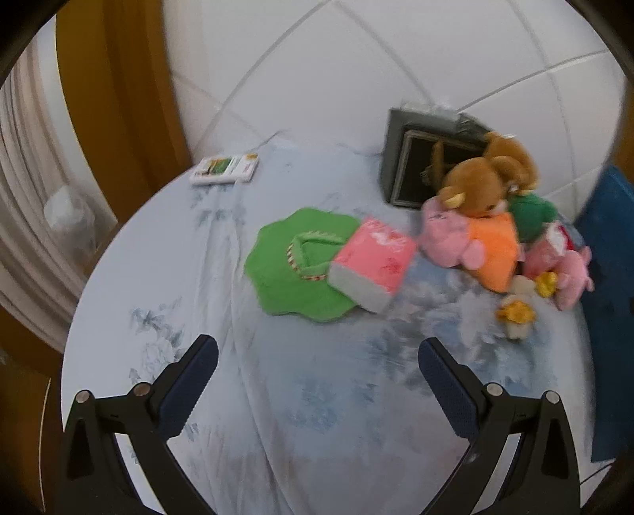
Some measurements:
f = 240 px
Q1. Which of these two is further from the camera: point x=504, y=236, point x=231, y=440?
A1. point x=504, y=236

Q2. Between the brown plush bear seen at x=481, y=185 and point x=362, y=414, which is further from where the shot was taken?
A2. the brown plush bear seen at x=481, y=185

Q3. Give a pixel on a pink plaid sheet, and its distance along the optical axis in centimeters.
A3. no pink plaid sheet visible

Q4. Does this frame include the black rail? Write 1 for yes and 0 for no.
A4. 0

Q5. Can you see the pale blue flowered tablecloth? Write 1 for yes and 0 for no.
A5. 1

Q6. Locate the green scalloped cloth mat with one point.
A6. x=277, y=269

